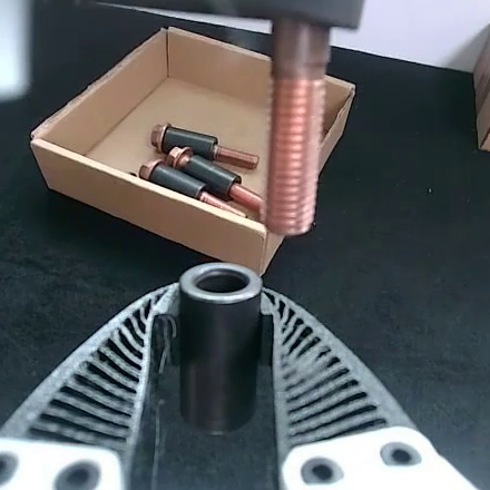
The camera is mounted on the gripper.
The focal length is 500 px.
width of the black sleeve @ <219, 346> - 0.02 meters
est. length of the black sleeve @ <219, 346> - 0.04 meters
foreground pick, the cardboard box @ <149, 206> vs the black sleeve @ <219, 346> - the black sleeve
